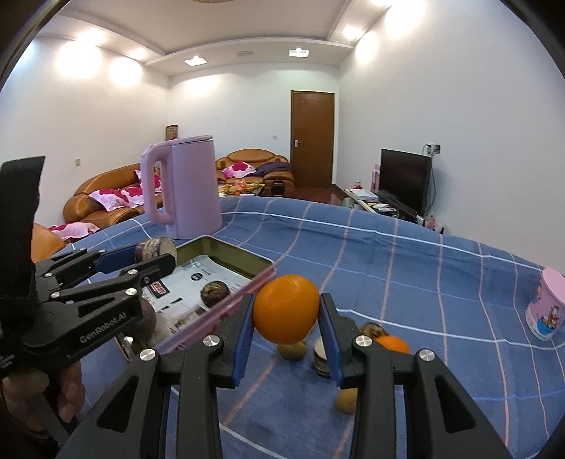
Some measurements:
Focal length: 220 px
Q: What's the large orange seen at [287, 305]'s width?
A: 1.3 inches
